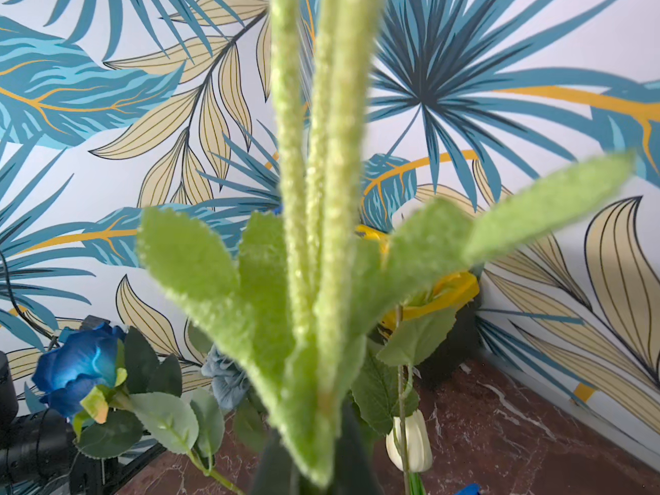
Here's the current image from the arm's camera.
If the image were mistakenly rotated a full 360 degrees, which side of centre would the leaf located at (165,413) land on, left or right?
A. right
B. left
B.

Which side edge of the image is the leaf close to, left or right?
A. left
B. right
A.

